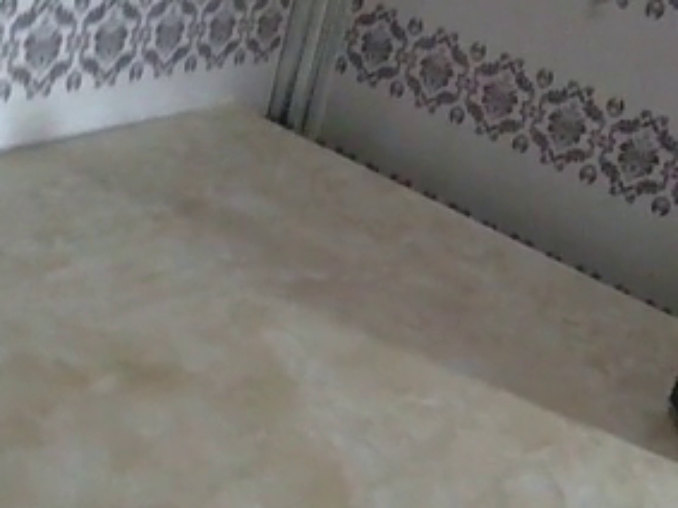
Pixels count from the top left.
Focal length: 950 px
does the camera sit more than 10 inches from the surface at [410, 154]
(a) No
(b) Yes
(b) Yes
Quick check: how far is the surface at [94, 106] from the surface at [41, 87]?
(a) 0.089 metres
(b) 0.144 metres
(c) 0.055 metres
(c) 0.055 metres
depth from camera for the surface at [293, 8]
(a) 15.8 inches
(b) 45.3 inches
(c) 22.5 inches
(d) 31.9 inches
(d) 31.9 inches
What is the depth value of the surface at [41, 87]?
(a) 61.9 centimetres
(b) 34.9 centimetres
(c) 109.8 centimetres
(a) 61.9 centimetres
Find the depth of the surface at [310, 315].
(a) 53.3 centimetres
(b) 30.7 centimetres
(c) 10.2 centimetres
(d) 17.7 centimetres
(a) 53.3 centimetres
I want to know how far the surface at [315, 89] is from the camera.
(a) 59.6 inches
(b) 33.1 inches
(b) 33.1 inches
